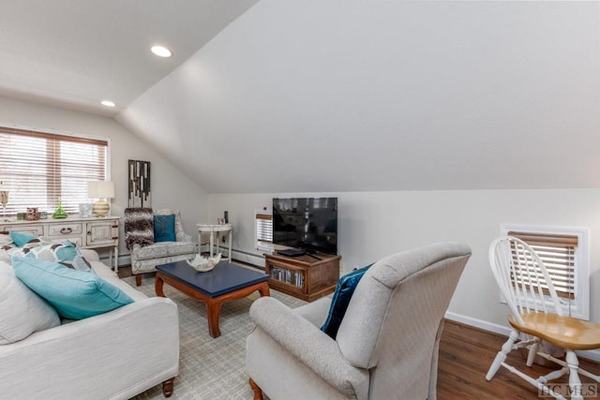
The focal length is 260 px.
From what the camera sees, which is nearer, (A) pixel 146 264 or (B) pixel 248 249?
(A) pixel 146 264

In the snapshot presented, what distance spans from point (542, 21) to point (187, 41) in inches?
94.0

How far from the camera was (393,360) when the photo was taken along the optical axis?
1.06 m

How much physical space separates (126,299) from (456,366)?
7.16 ft

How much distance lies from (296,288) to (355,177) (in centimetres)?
151

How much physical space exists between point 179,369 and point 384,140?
2427 millimetres

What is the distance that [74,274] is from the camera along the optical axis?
4.13 ft

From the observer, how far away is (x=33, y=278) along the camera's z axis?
1246 millimetres

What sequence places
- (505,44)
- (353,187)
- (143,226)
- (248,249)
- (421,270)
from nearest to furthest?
(421,270) < (505,44) < (353,187) < (143,226) < (248,249)

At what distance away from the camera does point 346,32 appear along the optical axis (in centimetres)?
171

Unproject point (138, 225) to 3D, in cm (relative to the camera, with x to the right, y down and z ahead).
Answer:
(-246, 38, 398)

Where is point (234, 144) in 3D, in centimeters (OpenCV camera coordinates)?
(-86, -73, 347)

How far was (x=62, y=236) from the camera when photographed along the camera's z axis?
3.59 m

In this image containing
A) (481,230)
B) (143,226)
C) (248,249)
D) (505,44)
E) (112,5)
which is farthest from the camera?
(248,249)

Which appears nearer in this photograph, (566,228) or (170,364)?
(170,364)

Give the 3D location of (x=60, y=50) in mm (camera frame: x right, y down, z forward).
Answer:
(-2167, -1357, 2369)

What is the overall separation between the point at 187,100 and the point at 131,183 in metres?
2.39

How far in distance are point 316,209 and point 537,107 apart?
2.21 m

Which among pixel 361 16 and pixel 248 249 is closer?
pixel 361 16

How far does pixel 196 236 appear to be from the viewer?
5.45m

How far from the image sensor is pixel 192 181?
214 inches

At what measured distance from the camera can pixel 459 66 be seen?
1604 mm

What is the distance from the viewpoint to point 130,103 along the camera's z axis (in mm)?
3717
